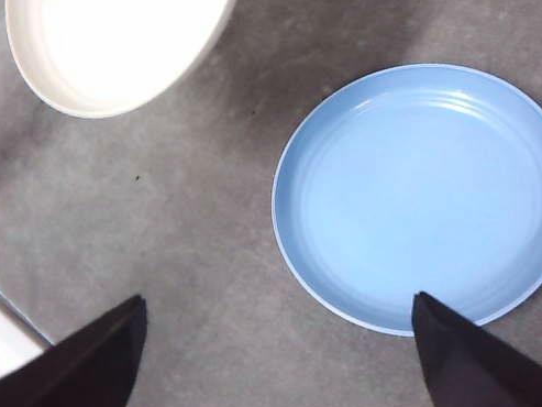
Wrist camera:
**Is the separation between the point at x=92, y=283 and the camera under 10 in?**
no

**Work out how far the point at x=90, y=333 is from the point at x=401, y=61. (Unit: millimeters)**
368 mm

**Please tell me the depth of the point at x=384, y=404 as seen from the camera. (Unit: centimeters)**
31.7 cm

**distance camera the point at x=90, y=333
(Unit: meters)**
0.101 m

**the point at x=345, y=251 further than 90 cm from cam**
no

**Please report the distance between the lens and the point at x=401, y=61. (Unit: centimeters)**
40.7 cm

